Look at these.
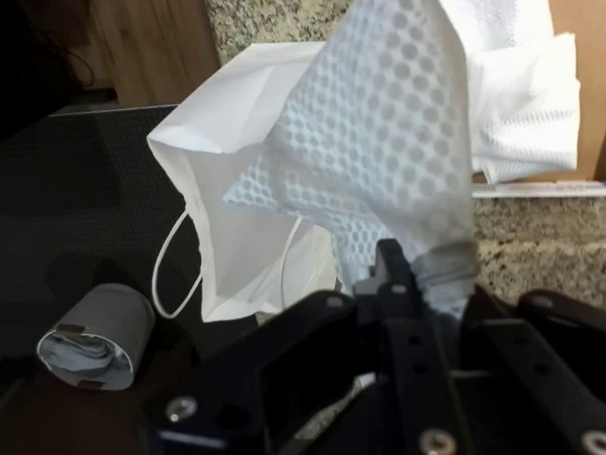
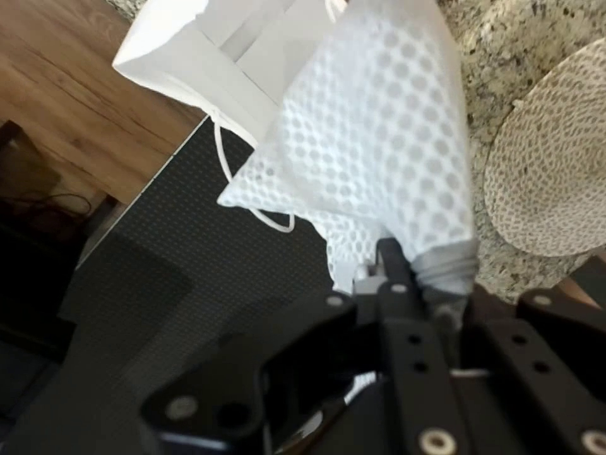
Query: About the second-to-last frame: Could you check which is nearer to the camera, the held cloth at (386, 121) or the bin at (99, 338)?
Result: The held cloth
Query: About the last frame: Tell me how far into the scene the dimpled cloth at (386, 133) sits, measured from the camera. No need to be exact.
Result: About 14 cm
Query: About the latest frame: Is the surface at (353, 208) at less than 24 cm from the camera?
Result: Yes
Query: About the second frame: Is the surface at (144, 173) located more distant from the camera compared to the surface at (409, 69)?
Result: Yes
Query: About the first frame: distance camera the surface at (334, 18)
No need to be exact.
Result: About 64 cm
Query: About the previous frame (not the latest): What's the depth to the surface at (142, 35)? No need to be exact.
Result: About 157 cm
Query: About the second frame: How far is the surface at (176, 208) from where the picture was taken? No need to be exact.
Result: About 170 cm
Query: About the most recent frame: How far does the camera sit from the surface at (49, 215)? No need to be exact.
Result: About 166 cm
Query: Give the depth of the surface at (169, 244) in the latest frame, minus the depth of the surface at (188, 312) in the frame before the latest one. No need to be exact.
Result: -39 cm
